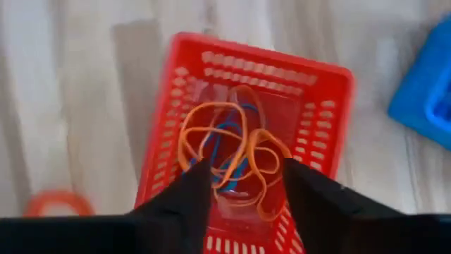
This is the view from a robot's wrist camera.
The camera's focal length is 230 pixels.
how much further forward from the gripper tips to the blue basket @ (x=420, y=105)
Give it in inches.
1.9 inches forward.
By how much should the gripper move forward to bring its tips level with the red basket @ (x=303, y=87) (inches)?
Looks like 2.7 inches.
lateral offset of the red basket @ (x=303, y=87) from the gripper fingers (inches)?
1.6 inches to the right, more or less.
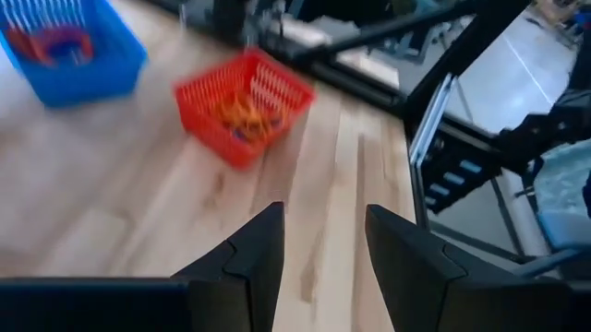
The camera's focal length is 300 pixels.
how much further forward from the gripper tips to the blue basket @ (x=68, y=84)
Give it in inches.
8.3 inches forward.
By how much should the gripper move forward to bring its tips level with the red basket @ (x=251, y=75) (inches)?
Looks like 13.9 inches.
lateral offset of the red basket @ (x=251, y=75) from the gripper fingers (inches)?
3.0 inches to the left, more or less.
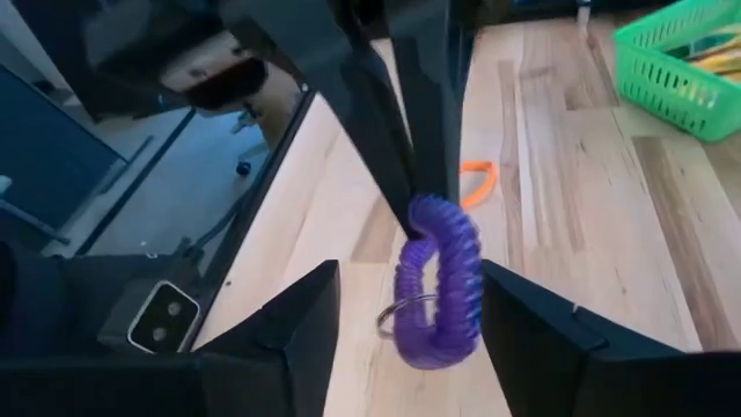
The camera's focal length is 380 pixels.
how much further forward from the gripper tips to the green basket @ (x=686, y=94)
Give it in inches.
7.6 inches forward.
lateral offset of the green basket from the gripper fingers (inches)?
8.6 inches to the right, more or less.
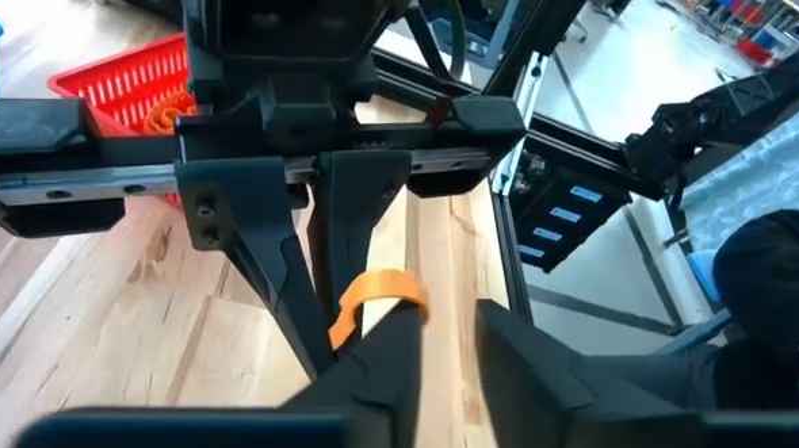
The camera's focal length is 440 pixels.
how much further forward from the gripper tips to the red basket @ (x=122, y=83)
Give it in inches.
9.0 inches forward.
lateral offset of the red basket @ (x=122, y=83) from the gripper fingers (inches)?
8.2 inches to the left, more or less.
